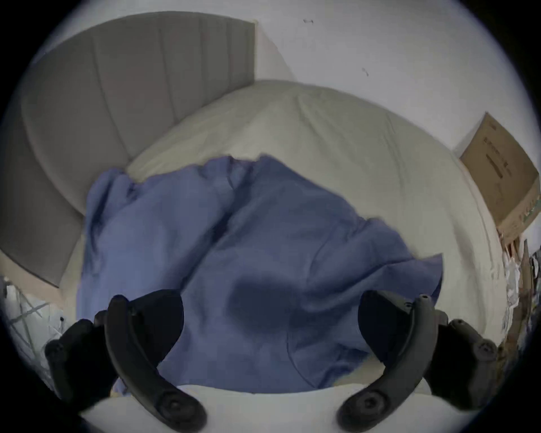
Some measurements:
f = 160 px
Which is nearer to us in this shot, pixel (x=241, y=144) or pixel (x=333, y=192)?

pixel (x=333, y=192)

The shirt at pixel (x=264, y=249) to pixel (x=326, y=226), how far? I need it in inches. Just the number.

2.8

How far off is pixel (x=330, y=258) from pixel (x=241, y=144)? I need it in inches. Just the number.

8.9

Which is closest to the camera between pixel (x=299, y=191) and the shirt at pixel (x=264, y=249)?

shirt at pixel (x=264, y=249)

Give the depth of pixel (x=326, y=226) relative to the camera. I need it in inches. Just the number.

6.5

